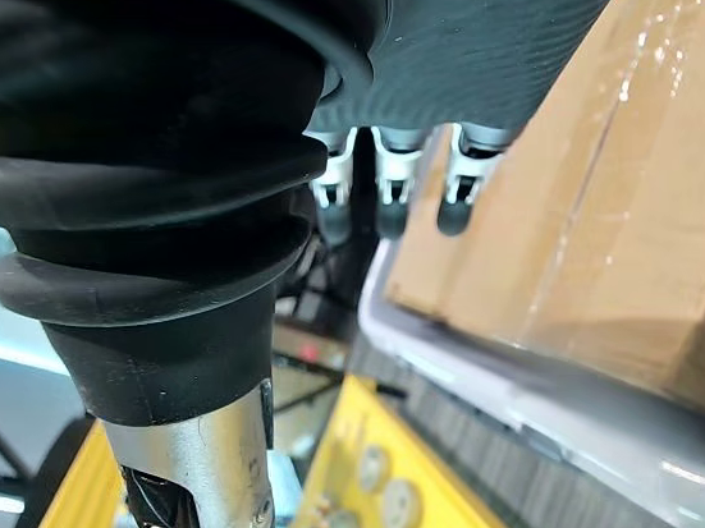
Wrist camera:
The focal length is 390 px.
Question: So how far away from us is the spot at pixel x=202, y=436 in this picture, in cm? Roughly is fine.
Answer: around 6 centimetres

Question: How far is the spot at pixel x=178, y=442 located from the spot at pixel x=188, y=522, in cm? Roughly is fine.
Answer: around 2 centimetres

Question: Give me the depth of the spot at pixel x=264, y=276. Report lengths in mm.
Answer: around 60 millimetres

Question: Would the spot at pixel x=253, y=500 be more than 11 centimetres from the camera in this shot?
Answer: no

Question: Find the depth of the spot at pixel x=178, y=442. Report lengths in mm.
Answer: around 63 millimetres

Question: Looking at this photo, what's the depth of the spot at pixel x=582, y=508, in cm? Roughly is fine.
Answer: around 57 centimetres

